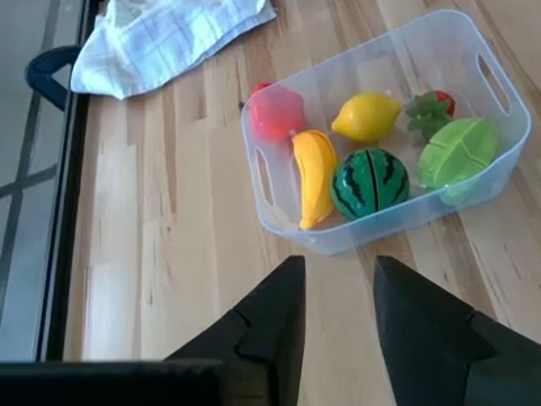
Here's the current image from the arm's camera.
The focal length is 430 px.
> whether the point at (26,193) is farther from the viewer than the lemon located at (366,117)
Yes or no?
Yes
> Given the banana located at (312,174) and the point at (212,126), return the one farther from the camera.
The point at (212,126)
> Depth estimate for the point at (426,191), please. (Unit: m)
0.343 m
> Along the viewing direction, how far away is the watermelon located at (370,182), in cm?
32.0 cm
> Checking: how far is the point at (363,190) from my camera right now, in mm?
321 mm
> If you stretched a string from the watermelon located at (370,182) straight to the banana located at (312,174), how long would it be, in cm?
5.2 cm
